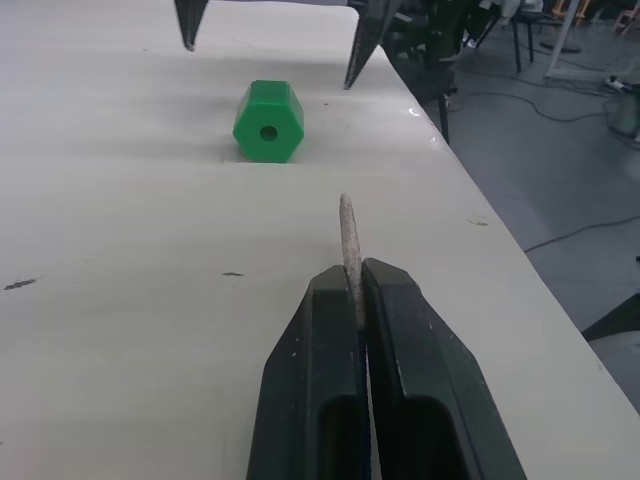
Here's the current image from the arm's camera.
The green block sits 6.6 in from the camera.
The real width of the green block is roughly 1.2 in.
